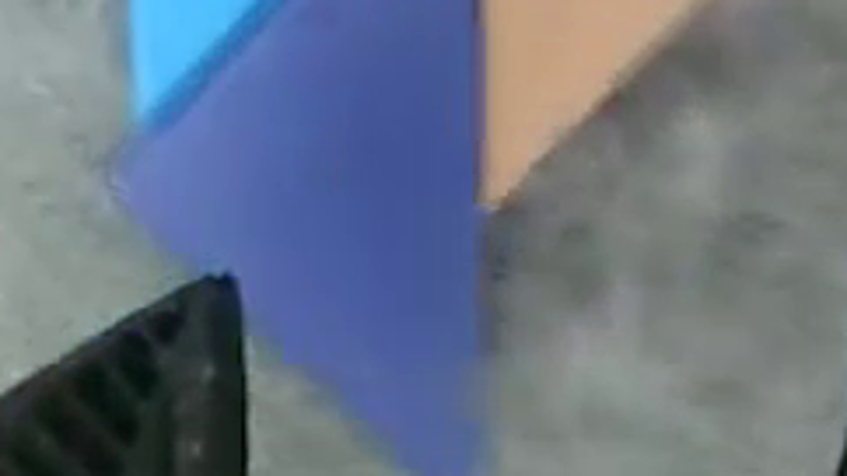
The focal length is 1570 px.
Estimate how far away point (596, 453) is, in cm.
16.5
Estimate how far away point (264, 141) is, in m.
0.146
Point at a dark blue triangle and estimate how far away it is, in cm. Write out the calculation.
Position in the image: (313, 173)
Edges: (120, 157), (477, 157)
Apparent span = 477 - 120 = 357 px
True span ≈ 3.4 cm
Depth = focal length * true span / apparent span = 1570 * 3.4 / 357 = 15.0 cm
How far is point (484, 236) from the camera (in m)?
0.159
